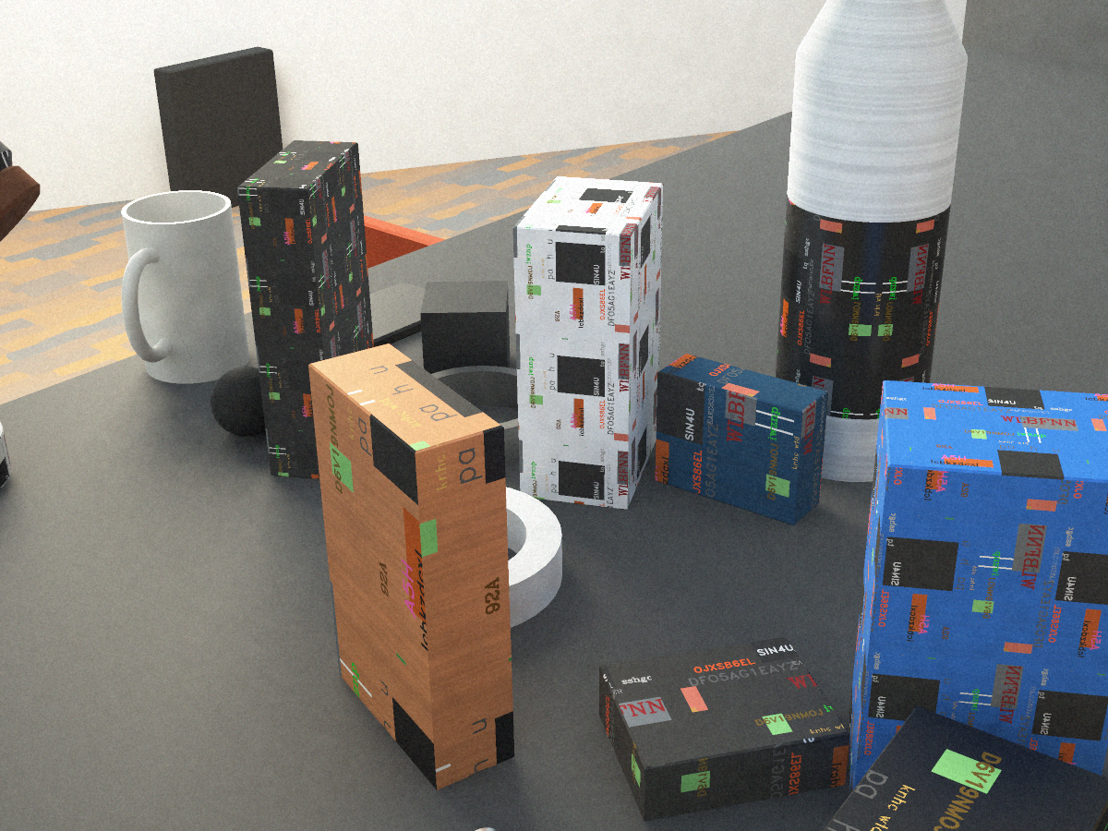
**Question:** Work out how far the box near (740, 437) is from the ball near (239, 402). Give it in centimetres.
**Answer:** 29.9 cm

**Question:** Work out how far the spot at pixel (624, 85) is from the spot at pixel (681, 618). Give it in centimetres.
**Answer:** 372.8 cm

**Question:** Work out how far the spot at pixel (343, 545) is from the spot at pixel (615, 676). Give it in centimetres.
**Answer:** 12.8 cm

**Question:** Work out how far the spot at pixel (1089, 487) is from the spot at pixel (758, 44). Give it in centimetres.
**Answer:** 406.3 cm

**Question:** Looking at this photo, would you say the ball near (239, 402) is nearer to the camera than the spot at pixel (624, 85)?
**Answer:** Yep

